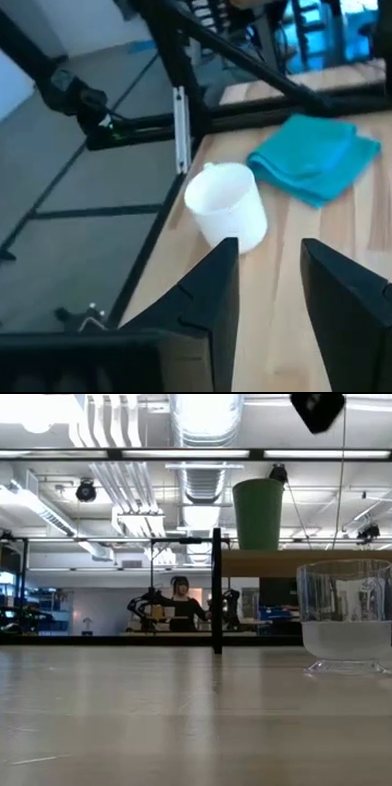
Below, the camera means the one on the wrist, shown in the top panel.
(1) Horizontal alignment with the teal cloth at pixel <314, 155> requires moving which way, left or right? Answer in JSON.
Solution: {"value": "right"}
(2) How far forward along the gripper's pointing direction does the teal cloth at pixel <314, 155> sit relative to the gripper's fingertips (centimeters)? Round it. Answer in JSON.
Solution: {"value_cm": 43}
